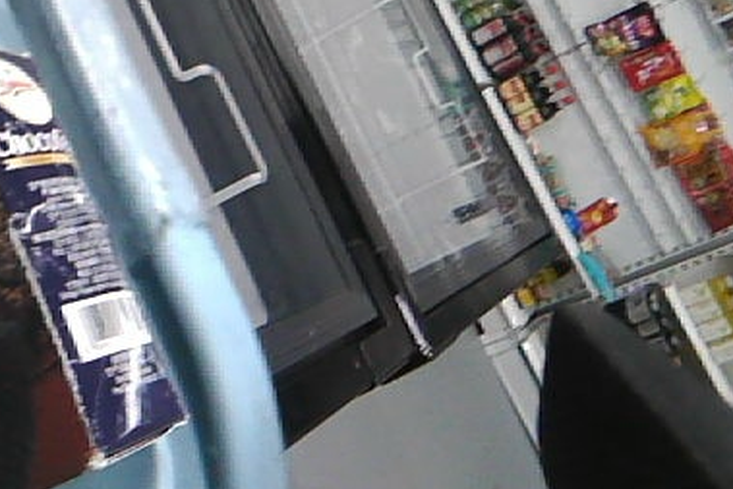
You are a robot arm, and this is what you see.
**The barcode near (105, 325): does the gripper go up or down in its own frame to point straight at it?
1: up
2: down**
2

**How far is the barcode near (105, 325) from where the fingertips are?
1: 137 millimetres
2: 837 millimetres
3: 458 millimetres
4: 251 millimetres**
1

